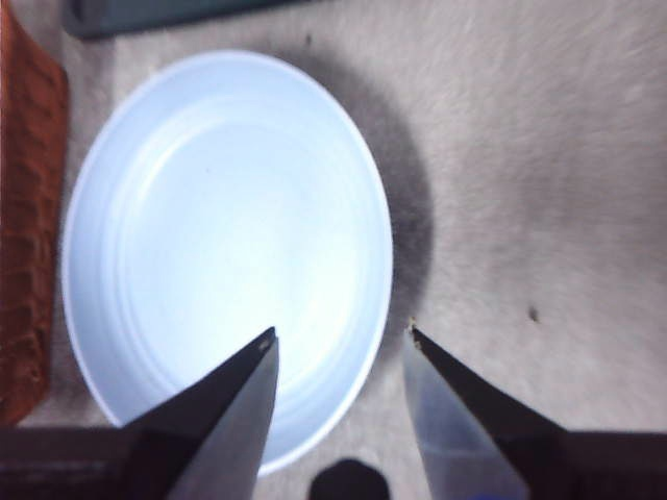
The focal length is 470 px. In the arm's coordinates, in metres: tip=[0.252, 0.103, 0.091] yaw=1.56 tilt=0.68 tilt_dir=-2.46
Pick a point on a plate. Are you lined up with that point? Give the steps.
Plate: pixel (224, 240)
Spot straight below the gripper: (429, 344)
Offset right in the image ~ -0.109 m
Offset up in the image ~ 0.049 m
Image right, in the arm's axes = (cos(yaw), sin(yaw)) = (cos(1.56), sin(1.56)) = (0.011, 1.000)
Image up, in the arm's axes = (-sin(yaw), cos(yaw)) = (-1.000, 0.011)
Move = offset right * image right + offset up * image up = -0.109 * (0.011, 1.000) + 0.049 * (-1.000, 0.011) = (-0.050, -0.108) m
Goal = tip + move = (0.252, 0.103) + (-0.050, -0.108) = (0.202, -0.005) m
Distance to move = sqrt((-0.050)**2 + (-0.108)**2) = 0.119 m
Lined up (within 0.02 m)? 0.119 >= 0.02, so no
